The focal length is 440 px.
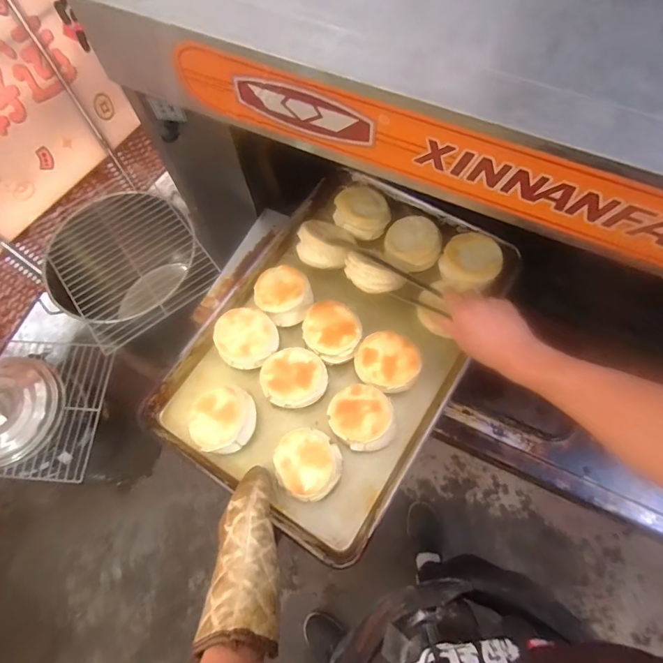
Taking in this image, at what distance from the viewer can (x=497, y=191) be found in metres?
0.488

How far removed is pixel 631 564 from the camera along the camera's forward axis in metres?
1.427

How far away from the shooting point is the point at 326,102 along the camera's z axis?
1.618 ft

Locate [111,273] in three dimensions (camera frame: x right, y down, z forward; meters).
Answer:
(-0.717, -0.190, 1.432)

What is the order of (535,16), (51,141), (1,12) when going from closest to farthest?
1. (535,16)
2. (1,12)
3. (51,141)

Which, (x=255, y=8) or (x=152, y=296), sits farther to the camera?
(x=152, y=296)

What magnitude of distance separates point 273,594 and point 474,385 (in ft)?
1.416

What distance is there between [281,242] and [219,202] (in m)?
0.162

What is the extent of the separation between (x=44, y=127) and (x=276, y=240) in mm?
1202

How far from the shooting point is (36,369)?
128.8 centimetres

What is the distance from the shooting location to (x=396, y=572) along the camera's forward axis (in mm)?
1380

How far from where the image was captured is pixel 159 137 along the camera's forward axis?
0.717 m

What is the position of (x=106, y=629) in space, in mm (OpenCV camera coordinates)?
(-741, 980, 1447)

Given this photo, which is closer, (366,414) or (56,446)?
(366,414)

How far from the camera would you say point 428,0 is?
1.565 ft

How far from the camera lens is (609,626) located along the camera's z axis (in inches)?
53.12

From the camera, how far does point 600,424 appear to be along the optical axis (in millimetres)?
481

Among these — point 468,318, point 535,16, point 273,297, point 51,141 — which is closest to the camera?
point 535,16

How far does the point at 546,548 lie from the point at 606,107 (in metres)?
1.489

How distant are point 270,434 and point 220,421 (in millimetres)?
98

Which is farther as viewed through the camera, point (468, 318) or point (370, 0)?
point (468, 318)

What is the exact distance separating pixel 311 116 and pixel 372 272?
0.907 ft

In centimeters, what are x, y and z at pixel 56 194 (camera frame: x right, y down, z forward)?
(-103.4, -51.5, 165.0)
